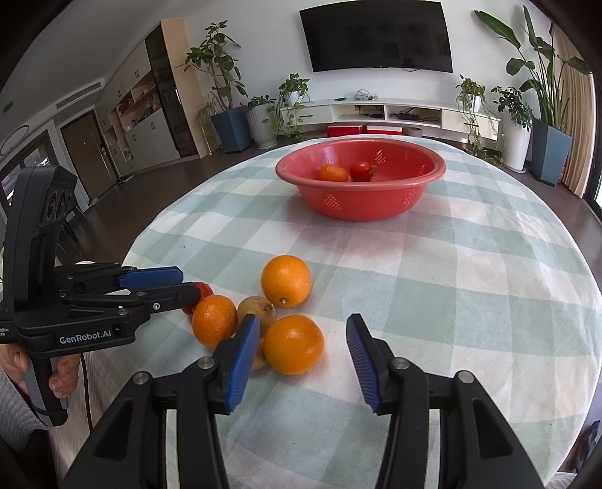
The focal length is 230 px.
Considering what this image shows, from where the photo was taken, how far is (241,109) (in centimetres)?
206.4

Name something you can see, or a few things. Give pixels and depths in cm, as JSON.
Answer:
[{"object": "checked cloth-covered table", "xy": [470, 263], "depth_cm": 17.1}, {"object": "red bowl", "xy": [361, 203], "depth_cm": 19.9}]

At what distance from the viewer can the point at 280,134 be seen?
2.111m

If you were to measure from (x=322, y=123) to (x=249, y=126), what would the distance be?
2.992 feet

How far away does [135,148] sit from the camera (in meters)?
3.166

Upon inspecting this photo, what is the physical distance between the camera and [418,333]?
141 millimetres

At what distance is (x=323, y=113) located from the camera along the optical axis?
1787 mm

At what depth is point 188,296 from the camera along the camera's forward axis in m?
0.156

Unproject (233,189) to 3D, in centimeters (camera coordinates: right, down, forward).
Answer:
(-11.5, -12.1, 36.2)

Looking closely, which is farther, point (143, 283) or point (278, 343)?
point (143, 283)

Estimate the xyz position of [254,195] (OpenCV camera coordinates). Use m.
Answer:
(-0.072, -0.101, 0.334)

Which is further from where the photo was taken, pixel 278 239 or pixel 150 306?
pixel 278 239

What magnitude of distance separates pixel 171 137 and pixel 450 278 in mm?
3763

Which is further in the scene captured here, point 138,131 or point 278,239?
point 138,131

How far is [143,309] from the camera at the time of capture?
0.387ft

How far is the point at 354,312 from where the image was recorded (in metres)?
0.165

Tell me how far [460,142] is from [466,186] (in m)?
2.144

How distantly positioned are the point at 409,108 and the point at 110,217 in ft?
11.946
